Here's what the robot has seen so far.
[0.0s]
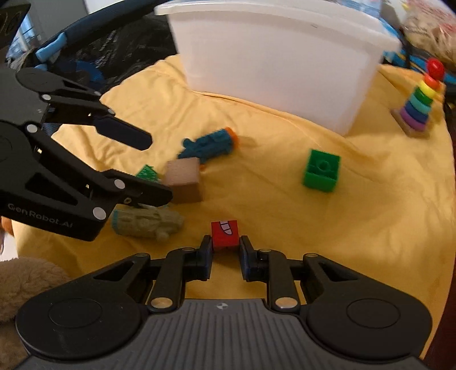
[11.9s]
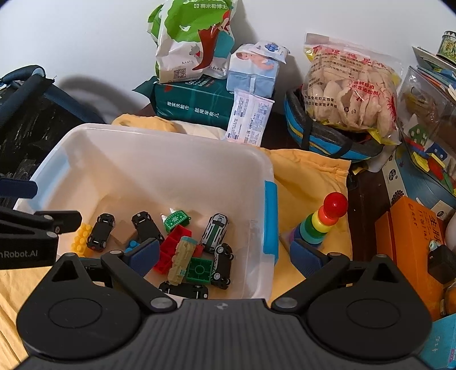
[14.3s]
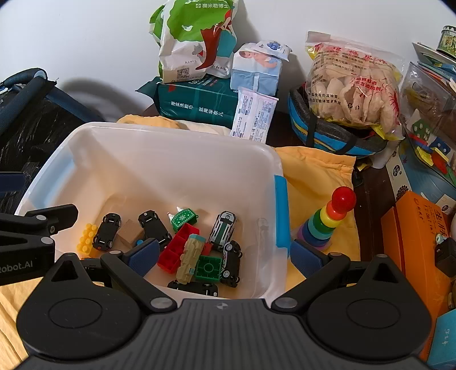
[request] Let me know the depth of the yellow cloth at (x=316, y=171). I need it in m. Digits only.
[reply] 0.381
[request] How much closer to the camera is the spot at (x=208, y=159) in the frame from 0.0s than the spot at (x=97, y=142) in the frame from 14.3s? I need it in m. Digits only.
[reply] 0.037
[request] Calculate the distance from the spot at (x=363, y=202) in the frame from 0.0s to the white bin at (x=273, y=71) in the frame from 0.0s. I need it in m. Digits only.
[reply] 0.160
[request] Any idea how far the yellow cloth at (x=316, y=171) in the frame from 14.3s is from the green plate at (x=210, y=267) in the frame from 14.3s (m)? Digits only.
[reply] 0.267
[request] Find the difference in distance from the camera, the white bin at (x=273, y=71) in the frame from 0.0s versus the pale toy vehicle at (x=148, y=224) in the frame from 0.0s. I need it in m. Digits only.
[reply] 0.035
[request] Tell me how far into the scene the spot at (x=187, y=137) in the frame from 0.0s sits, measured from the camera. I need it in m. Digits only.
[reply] 0.232
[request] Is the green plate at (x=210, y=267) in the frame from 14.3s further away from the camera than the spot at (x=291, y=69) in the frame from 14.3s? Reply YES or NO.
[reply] NO
